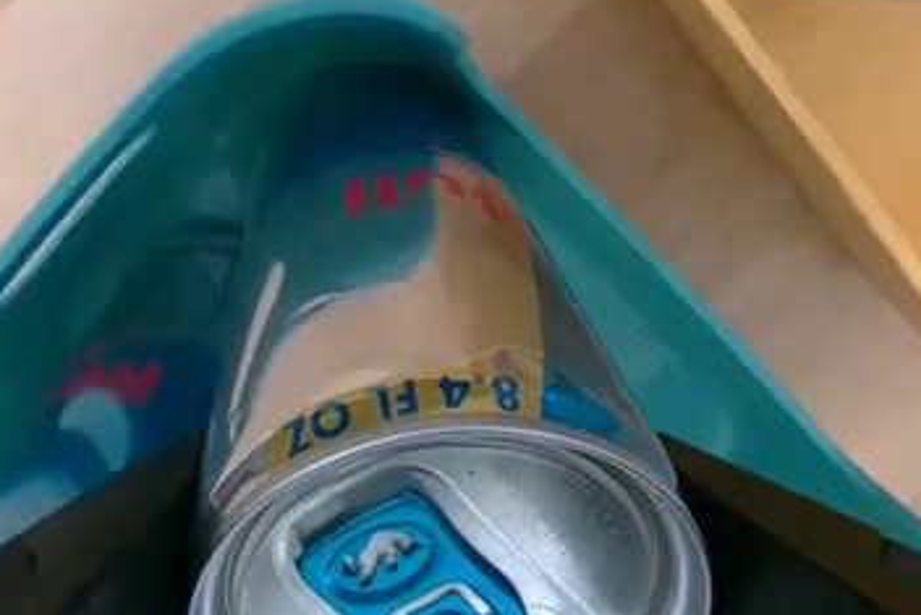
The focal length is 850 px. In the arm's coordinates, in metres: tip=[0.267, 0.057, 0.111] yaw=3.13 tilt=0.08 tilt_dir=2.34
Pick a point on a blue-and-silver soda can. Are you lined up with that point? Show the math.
Blue-and-silver soda can: at (422, 498)
Going straight down, the gripper lands at: (441, 469)
Gap right in the image: about -0.006 m
Gap up in the image: about 0.015 m, ignoring height (the point only appears below the landing spot because of the viewpoint)
Image right, in the arm's axes = (cos(yaw), sin(yaw)) = (cos(3.13), sin(3.13)) = (-1.000, 0.012)
Image up, in the arm's axes = (-sin(yaw), cos(yaw)) = (-0.012, -1.000)
Move = gap right * image right + gap up * image up = -0.006 * (-1.000, 0.012) + 0.015 * (-0.012, -1.000) = (0.006, -0.015) m
New position = tip + move = (0.267, 0.057) + (0.006, -0.015) = (0.273, 0.042) m
Length of the move = sqrt(0.006^2 + (-0.015)^2) = 0.016 m
Lined up (within 0.02 m)? 0.016 < 0.02, so yes
